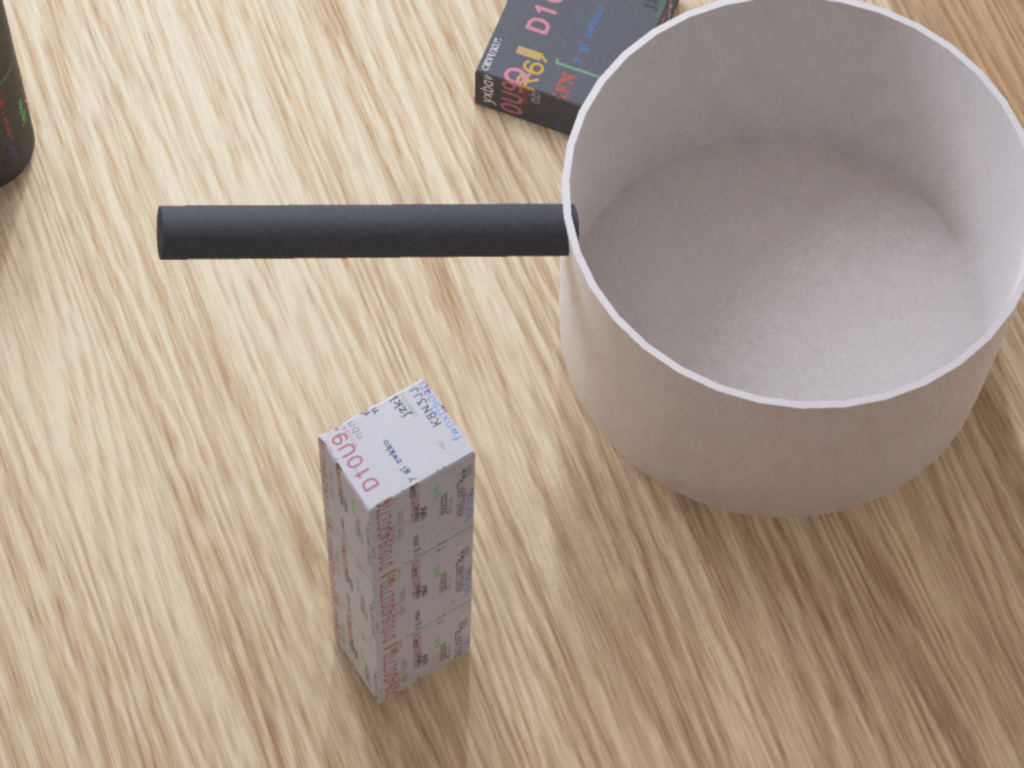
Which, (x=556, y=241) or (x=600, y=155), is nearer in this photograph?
(x=556, y=241)

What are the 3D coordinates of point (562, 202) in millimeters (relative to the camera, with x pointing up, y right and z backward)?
(76, 21, -1216)

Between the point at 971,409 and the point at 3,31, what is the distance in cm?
45.5

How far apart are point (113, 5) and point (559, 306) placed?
26.7 centimetres

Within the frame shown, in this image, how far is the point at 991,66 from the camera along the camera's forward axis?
2397 mm

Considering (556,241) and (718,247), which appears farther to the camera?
(718,247)

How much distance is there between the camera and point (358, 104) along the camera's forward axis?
136.2 cm

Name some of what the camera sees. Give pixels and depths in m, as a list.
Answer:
- box (399, 538): 1.090 m

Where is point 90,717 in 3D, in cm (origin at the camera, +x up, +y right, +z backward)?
(-14.0, -17.7, -122.5)

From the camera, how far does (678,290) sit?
4.321 ft

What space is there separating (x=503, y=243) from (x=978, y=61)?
4.189 ft

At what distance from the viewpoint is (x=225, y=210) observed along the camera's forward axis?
46.23 inches

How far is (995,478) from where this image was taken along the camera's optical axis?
1.283 m

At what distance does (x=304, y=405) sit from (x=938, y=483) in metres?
0.281

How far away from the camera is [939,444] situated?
126.9cm

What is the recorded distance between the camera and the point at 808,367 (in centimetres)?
130.1

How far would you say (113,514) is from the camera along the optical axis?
4.154ft
